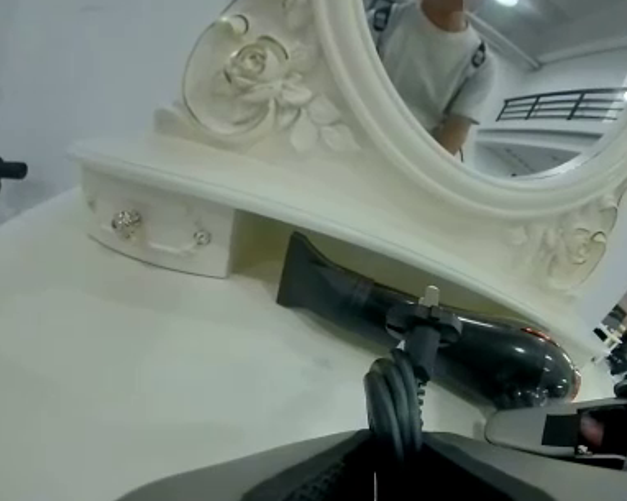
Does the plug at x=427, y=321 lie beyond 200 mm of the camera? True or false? False.
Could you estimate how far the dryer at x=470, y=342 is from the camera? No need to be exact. The distance between the camera and the dryer at x=470, y=342 comes out to 135 mm.
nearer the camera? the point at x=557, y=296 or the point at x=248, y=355 Out of the point at x=557, y=296 and the point at x=248, y=355, closest to the camera is the point at x=248, y=355.
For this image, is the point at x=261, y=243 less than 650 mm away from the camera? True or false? True.
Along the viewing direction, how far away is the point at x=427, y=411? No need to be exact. The point at x=427, y=411 lies at roughly 154 mm from the camera.
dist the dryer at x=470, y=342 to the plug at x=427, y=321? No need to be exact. A string stretched from the dryer at x=470, y=342 to the plug at x=427, y=321 would measure 63 mm.
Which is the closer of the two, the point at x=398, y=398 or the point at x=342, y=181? Of the point at x=342, y=181 and the point at x=398, y=398, the one nearer the lens is the point at x=398, y=398.
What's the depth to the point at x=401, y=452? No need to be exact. From the lens, the point at x=401, y=452 is about 72 mm away.
